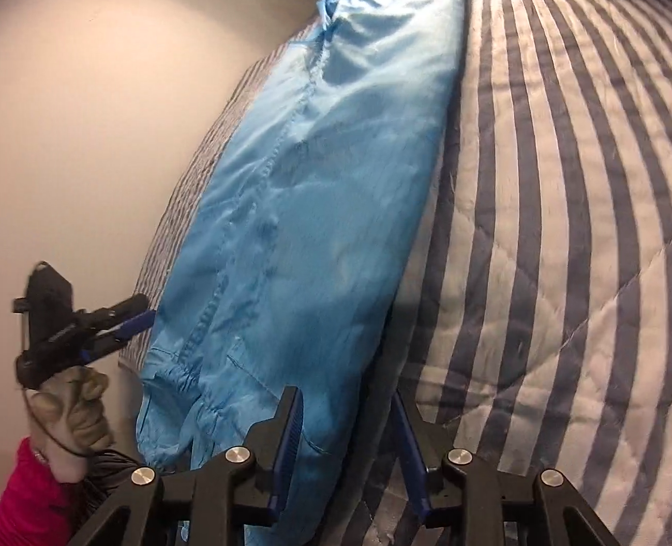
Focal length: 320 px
Along the camera's viewing axis, the quilt at (570, 262) is 101mm out.
The z-distance from the camera to the spot at pixel (84, 401) is 213mm.
The image puts the spot at pixel (528, 366) at a depth of 101mm.
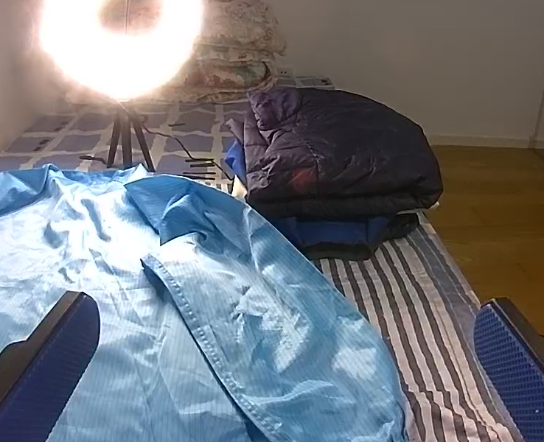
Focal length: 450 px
Along the camera's viewing axis, the spot at pixel (480, 47) is 2004mm out.
The z-distance from the camera to the spot at pixel (436, 136) is 2273mm.
The image puts the spot at pixel (479, 193) at a depth of 1799mm.
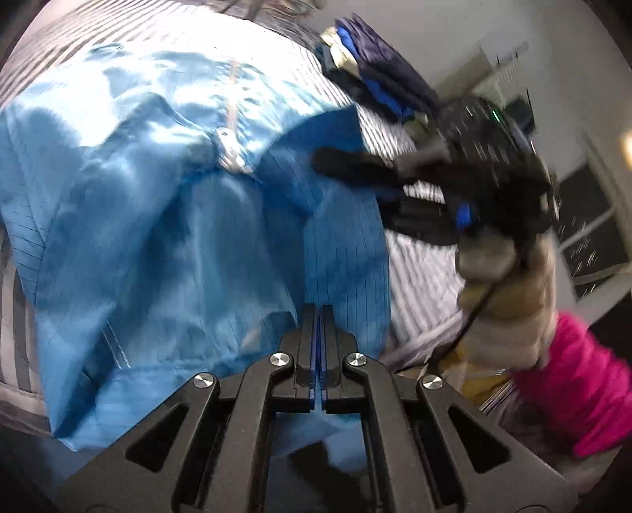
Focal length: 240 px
Along the camera's viewing axis, the striped bed at (418, 276) is 275mm out.
The z-distance from the camera to the spot at pixel (381, 382) is 70mm.
The image puts the spot at pixel (300, 366) at a depth of 83mm.
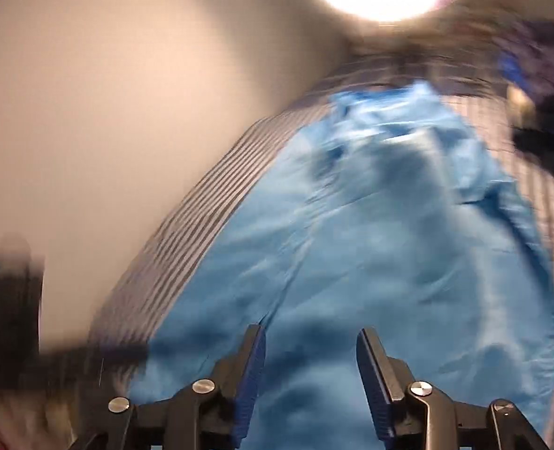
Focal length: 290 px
Along the camera's viewing axis, the spot at pixel (204, 54) is 578mm out.
The z-distance from the camera to the spot at pixel (117, 50) is 428mm.
The image puts the spot at pixel (353, 189) at a depth of 352mm.
